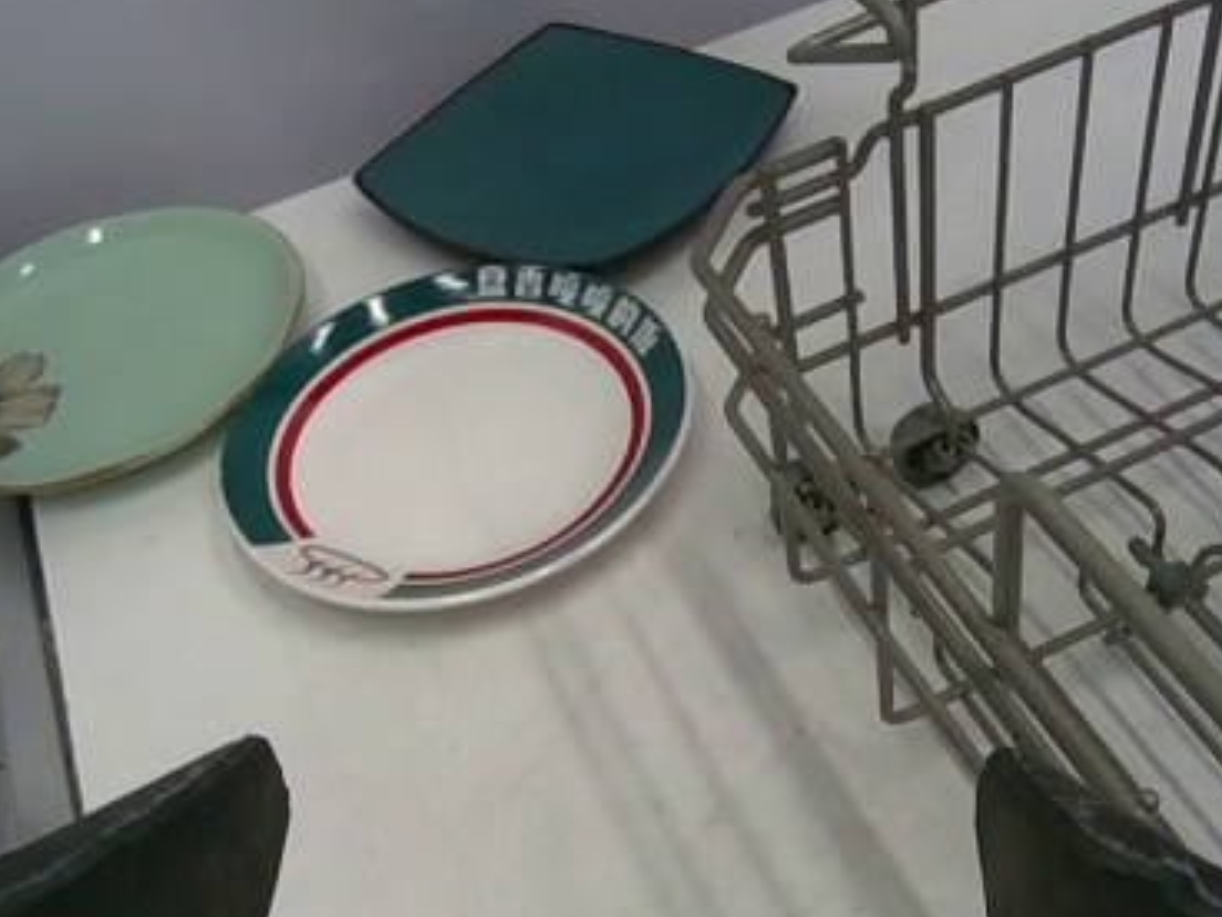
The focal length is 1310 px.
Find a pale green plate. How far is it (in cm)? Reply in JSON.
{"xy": [94, 350], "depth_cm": 63.2}
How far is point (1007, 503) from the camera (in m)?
0.251
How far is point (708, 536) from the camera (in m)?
0.514
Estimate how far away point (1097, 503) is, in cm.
48.0
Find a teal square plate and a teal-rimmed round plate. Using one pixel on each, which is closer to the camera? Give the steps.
Teal square plate: at (589, 141), depth ≈ 65.6 cm
Teal-rimmed round plate: at (476, 423), depth ≈ 56.2 cm
Comparison: 56.2 < 65.6
Answer: teal-rimmed round plate
